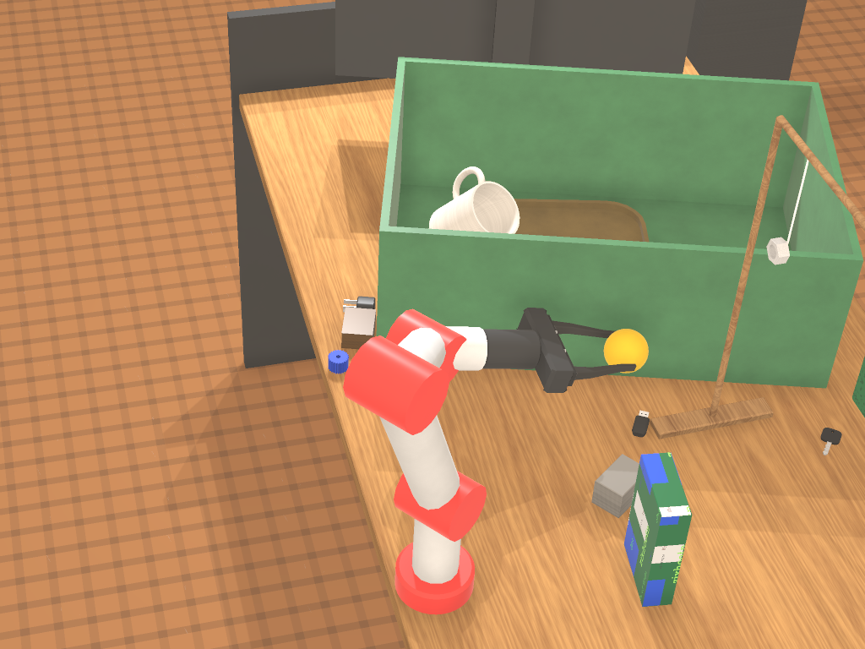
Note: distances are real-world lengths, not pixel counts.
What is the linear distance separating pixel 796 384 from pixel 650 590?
44.5 centimetres

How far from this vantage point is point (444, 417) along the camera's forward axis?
2.039 metres

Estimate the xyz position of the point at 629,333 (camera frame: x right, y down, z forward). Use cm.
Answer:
(24.9, 1.1, 200.6)

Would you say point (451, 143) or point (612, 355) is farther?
point (451, 143)

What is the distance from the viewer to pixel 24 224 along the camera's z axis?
3.258 m

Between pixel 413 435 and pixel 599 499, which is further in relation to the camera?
pixel 599 499

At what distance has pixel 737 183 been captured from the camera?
7.786 ft

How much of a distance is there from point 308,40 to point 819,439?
104.2 cm

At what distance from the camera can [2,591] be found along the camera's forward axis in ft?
8.389

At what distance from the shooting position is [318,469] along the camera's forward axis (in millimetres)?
2785

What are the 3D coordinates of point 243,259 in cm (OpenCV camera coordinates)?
(-33.2, -11.5, 279.3)

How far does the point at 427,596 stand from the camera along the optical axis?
1.780 m

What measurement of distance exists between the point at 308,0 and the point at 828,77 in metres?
1.287

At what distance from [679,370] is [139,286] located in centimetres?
137.7

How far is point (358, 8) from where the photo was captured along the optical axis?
2.360m

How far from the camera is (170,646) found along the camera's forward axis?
98.04 inches

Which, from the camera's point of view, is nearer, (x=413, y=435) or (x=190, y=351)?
(x=413, y=435)
